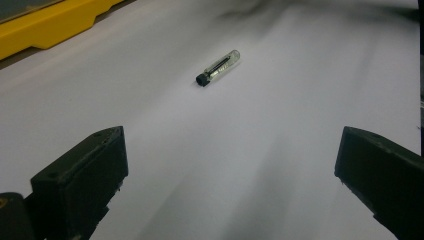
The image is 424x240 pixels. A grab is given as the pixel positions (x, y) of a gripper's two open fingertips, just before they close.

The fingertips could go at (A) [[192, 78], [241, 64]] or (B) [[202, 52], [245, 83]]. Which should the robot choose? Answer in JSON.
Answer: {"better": "B", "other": "slips"}

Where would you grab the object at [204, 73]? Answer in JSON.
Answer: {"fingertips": [[204, 61], [233, 79]]}

